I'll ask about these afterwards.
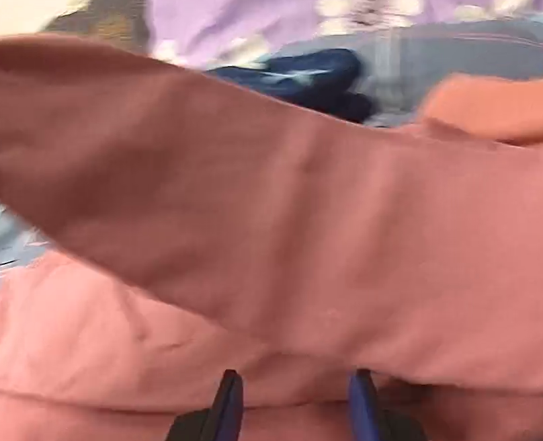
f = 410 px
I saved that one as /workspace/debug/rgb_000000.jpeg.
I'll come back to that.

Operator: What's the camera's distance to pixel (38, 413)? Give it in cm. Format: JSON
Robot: {"value_cm": 19.6}
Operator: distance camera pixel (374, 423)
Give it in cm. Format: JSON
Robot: {"value_cm": 8.6}
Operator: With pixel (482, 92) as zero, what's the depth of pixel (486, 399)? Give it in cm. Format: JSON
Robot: {"value_cm": -14.3}
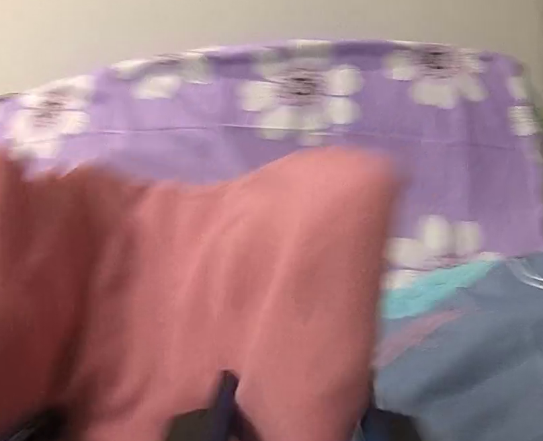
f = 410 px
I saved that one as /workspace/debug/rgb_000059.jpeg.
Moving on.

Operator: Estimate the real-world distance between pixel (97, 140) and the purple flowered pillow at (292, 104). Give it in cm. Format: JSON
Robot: {"value_cm": 42.1}
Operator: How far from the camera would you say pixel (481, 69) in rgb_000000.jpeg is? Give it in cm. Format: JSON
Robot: {"value_cm": 43.7}
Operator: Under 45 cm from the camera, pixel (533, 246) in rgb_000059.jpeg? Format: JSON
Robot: {"value": false}
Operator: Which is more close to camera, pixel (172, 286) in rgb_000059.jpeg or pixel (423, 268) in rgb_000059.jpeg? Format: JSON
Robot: {"value": "pixel (172, 286) in rgb_000059.jpeg"}
